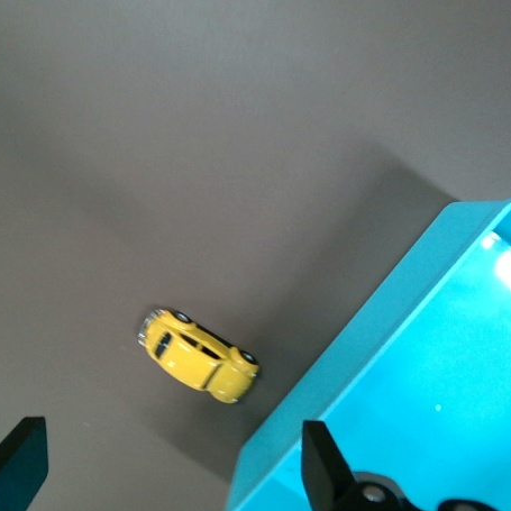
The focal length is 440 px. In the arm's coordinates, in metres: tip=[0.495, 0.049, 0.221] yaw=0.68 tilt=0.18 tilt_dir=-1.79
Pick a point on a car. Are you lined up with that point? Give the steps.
Car: pixel (195, 356)
Spot straight below the gripper: (229, 280)
Gap right in the picture ≈ -0.026 m
Gap up in the picture ≈ -0.059 m
Picture right, in the arm's axes = (cos(yaw), sin(yaw)) = (cos(0.68), sin(0.68)) = (0.778, 0.629)
Picture up, in the arm's axes = (-sin(yaw), cos(yaw)) = (-0.629, 0.778)
Move = gap right · picture right + gap up · picture up = -0.026 · (0.778, 0.629) + (-0.059) · (-0.629, 0.778) = (0.017, -0.062) m
New position = tip + move = (0.495, 0.049) + (0.017, -0.062) = (0.512, -0.013) m
Length of the move = √(0.017² + (-0.062)²) = 0.064 m
Lined up (within 0.02 m)? 0.064 ≥ 0.02, so no
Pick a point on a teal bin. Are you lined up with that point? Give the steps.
Teal bin: pixel (437, 388)
Spot straight below the gripper: (229, 280)
Gap right in the picture ≈ 0.183 m
Gap up in the picture ≈ -0.093 m
Picture right, in the arm's axes = (cos(yaw), sin(yaw)) = (cos(0.68), sin(0.68)) = (0.778, 0.629)
Picture up, in the arm's axes = (-sin(yaw), cos(yaw)) = (-0.629, 0.778)
Move = gap right · picture right + gap up · picture up = 0.183 · (0.778, 0.629) + (-0.093) · (-0.629, 0.778) = (0.201, 0.043) m
New position = tip + move = (0.495, 0.049) + (0.201, 0.043) = (0.696, 0.092) m
Length of the move = √(0.201² + 0.043²) = 0.206 m
Lined up (within 0.02 m)? 0.206 ≥ 0.02, so no
